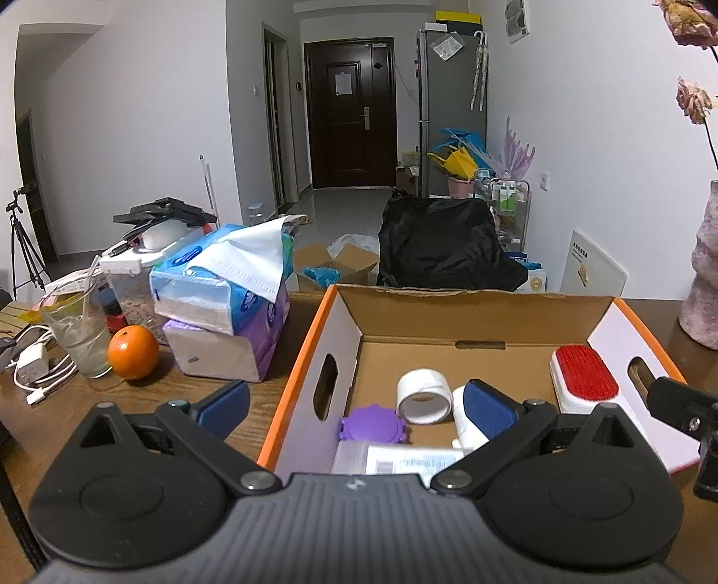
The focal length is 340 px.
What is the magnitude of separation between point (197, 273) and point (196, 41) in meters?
2.689

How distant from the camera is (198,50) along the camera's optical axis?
1.809m

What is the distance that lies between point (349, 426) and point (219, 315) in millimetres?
146

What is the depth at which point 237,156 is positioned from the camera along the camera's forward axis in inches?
91.94

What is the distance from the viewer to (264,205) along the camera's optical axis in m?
3.007

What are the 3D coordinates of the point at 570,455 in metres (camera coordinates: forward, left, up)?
(0.059, -0.048, -0.035)

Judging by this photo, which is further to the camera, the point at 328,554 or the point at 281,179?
the point at 281,179

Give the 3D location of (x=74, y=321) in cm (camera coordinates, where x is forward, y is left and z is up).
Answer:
(28.9, 33.1, -2.6)

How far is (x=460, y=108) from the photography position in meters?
2.363

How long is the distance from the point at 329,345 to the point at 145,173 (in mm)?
2927

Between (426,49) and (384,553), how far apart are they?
9.762 ft

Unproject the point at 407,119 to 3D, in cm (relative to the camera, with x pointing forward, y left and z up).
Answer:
(392.8, -65.1, 236.0)

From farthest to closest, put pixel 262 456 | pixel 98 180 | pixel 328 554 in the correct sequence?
pixel 98 180 > pixel 262 456 > pixel 328 554

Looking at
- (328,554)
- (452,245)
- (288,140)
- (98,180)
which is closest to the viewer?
(328,554)

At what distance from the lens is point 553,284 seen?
1.422m

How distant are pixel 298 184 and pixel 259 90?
144.5cm

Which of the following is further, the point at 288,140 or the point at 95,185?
the point at 288,140

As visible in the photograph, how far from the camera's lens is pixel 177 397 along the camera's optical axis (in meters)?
0.299

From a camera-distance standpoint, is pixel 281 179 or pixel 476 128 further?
pixel 281 179

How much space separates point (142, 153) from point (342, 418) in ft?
9.804

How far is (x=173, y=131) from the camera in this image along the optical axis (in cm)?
214.1

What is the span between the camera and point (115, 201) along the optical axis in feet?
8.027

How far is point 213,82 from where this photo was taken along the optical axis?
196.0cm
